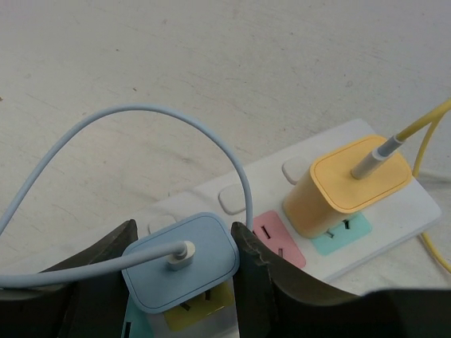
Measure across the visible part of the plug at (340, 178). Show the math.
True span ≈ 3.0 cm
Opposite edges: (327, 154), (359, 211)
Span in pixels = sqrt((359 - 327)^2 + (211 - 154)^2) = 65 px
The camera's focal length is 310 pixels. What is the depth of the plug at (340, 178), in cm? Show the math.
Depth = focal length * true span / span in pixels = 310 * 3.0 / 65 = 14.3 cm
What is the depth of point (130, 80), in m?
0.24
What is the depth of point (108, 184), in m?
0.21
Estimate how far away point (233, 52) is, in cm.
25.6
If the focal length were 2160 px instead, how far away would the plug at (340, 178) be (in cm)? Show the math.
Depth = focal length * true span / span in pixels = 2160 * 3.0 / 65 = 99.7 cm
